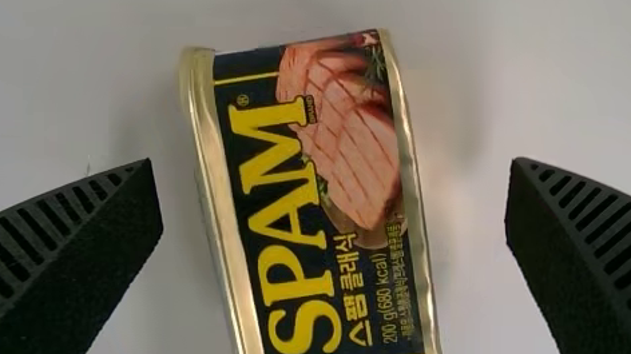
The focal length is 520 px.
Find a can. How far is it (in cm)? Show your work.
Pixel: (306, 175)
Edges: (208, 237), (420, 197)
Apparent size = √((420 − 208)² + (237 − 197)²) = 216 px
Physical size ≈ 5.2 cm
Distance = focal length × physical size ÷ apparent size = 520 × 5.2 ÷ 216 = 12.5 cm
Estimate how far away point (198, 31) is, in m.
0.16
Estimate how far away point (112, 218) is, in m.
0.11
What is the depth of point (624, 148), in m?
0.17
